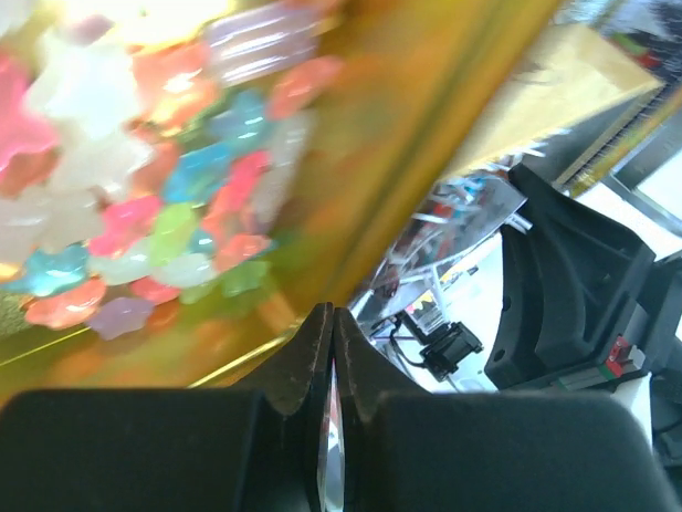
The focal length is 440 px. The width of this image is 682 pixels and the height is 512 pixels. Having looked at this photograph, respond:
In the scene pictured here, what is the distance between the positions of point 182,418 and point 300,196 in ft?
0.404

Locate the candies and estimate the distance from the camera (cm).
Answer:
(125, 225), 11.2 cm

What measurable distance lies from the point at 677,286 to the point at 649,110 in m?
0.101

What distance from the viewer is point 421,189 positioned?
0.111 metres

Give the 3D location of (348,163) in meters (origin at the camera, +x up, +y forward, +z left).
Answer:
(0.027, 0.127, -0.002)

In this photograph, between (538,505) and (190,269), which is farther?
(190,269)

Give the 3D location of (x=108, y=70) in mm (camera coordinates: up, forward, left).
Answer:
(35, 80, 43)

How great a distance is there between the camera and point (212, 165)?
0.387ft

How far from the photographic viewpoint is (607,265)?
0.720 feet

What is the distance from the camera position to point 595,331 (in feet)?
0.603

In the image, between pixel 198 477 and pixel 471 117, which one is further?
pixel 471 117

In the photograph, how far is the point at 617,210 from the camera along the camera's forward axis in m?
0.597

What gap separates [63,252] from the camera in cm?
10.6

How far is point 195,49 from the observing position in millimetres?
90

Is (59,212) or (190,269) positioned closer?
(59,212)

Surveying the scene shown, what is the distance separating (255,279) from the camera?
180 millimetres

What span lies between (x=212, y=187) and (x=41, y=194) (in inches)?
1.74

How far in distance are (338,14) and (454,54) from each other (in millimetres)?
33
